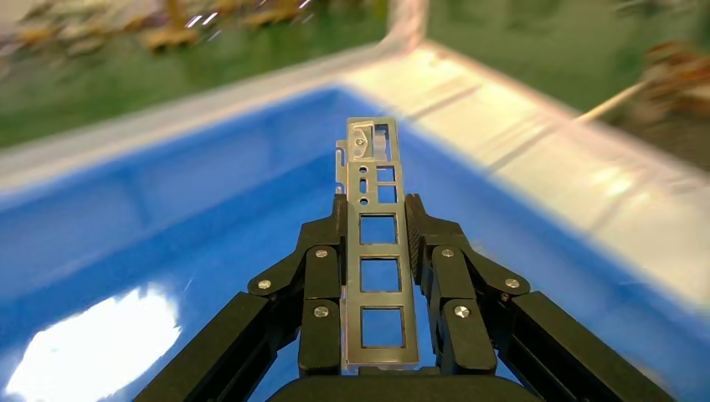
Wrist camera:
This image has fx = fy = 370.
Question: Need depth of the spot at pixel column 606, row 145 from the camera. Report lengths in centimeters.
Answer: 46.1 cm

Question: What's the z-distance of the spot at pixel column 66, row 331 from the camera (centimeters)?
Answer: 24.0 cm

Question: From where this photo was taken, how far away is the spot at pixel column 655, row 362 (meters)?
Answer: 0.225 m

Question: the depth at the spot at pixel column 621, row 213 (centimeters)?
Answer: 37.7 cm

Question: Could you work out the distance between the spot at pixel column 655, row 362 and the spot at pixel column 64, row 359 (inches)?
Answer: 14.6 in

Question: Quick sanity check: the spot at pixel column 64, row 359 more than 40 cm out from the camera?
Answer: no

